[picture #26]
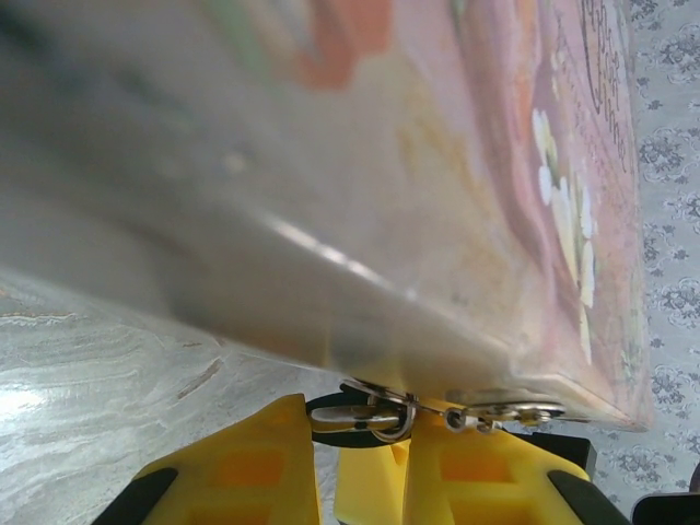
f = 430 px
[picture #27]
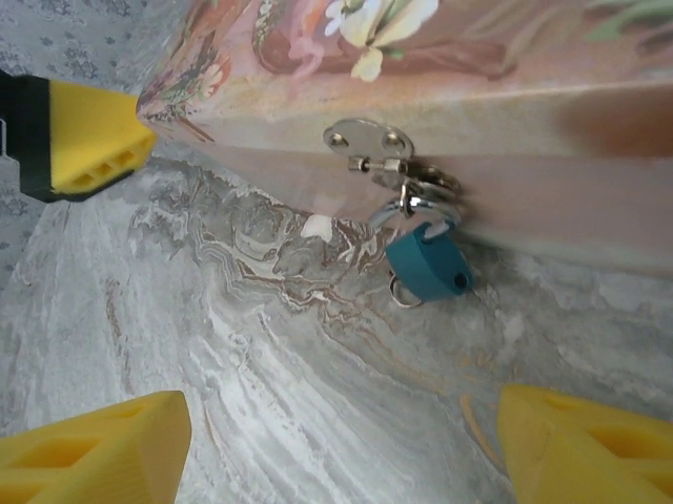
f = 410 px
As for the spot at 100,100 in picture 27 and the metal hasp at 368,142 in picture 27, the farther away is the spot at 100,100 in picture 27.
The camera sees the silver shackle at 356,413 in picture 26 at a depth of 8.4 centimetres.
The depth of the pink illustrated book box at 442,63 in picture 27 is 7.0 centimetres.
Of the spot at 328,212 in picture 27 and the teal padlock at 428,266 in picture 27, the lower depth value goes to the teal padlock at 428,266 in picture 27.
